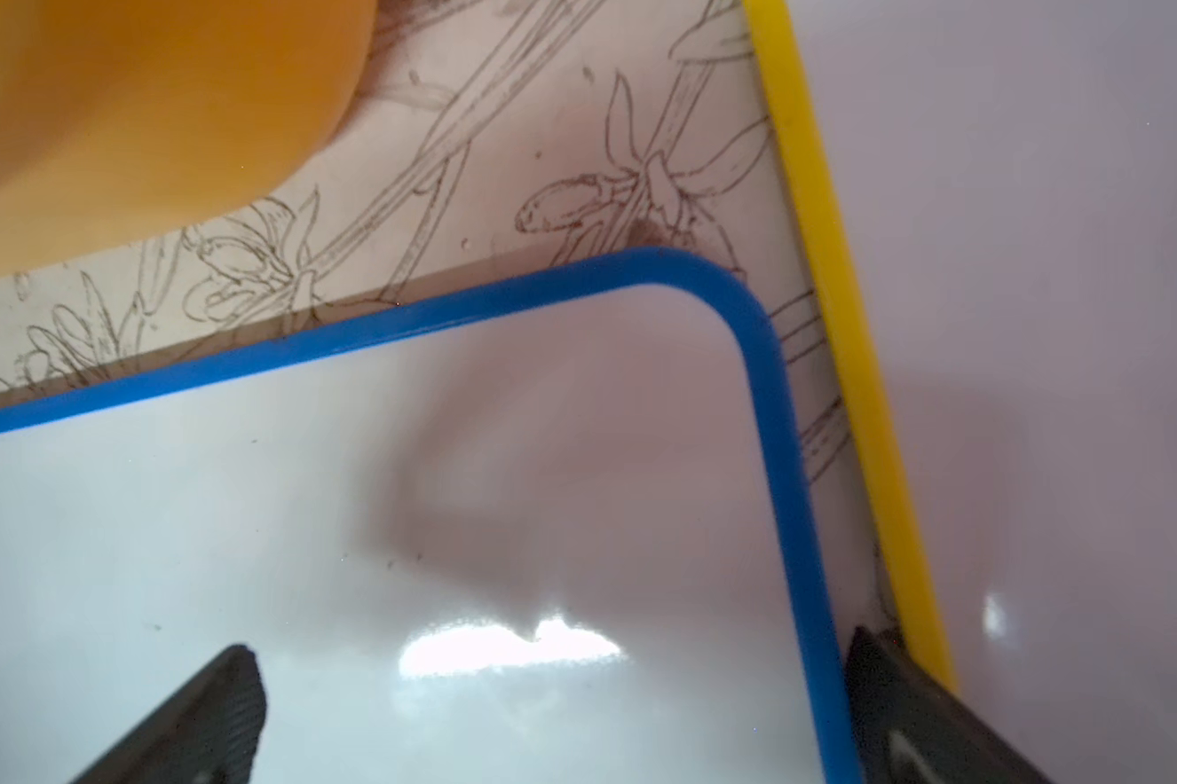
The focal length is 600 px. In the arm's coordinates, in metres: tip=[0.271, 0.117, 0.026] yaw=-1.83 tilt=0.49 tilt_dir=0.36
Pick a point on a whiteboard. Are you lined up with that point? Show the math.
Whiteboard: pixel (475, 497)
Going straight down, the gripper lands at: (585, 620)
Gap right in the image ≈ -0.022 m
Gap up in the image ≈ 0.020 m
Image right, in the arm's axes = (cos(yaw), sin(yaw)) = (cos(-1.83), sin(-1.83)) = (-0.256, -0.967)
Image up, in the arm's axes = (-sin(yaw), cos(yaw)) = (0.967, -0.256)
Move = gap right * image right + gap up * image up = -0.022 * (-0.256, -0.967) + 0.020 * (0.967, -0.256) = (0.025, 0.016) m
Target = tip + move = (0.271, 0.117) + (0.025, 0.016) = (0.296, 0.133) m
Distance to move = sqrt(0.025^2 + 0.016^2) = 0.030 m
Lined up (within 0.02 m)? 0.030 >= 0.02, so no
